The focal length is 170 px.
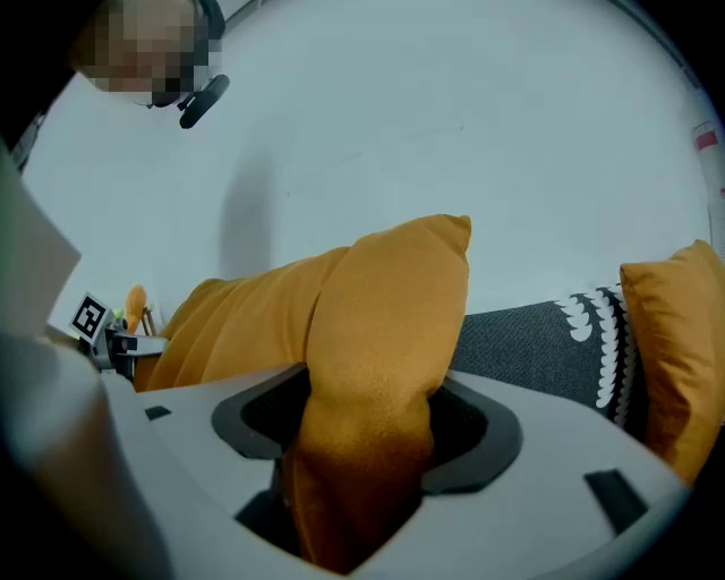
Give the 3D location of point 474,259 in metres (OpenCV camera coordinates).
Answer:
(0.162, -0.040, 0.224)

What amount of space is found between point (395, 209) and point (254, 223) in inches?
12.05

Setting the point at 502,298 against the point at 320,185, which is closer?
the point at 502,298

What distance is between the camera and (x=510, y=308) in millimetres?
206

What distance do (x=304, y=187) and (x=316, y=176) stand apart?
3.2cm

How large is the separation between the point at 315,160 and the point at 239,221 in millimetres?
237

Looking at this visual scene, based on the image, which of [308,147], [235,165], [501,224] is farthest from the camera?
[235,165]

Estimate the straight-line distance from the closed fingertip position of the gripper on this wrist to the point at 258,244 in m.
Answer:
0.351

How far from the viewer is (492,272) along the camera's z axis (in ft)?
0.715

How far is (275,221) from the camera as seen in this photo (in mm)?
313

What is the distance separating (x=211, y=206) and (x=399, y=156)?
0.527 meters

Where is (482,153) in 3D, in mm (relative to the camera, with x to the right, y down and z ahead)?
(181, -204, 189)

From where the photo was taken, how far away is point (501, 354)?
0.189 m

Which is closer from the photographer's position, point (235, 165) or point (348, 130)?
point (348, 130)

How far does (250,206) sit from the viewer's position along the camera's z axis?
32.9 cm

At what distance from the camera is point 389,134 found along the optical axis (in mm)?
224

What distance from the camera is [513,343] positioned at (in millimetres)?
186

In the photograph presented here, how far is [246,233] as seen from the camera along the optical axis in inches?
13.55

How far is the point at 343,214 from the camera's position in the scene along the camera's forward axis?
27.0 centimetres

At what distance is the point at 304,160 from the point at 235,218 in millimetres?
230

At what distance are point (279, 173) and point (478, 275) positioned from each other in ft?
1.349

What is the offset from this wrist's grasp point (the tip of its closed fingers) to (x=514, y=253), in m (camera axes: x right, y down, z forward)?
(0.232, -0.104, 0.096)

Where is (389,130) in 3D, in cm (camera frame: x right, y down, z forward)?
(4.3, -25.8, 22.3)

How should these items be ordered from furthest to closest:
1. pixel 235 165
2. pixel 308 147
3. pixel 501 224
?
pixel 235 165 > pixel 308 147 > pixel 501 224

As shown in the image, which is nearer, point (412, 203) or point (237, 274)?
point (412, 203)

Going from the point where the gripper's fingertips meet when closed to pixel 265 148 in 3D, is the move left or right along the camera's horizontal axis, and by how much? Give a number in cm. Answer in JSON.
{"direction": "left", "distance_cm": 21.4}
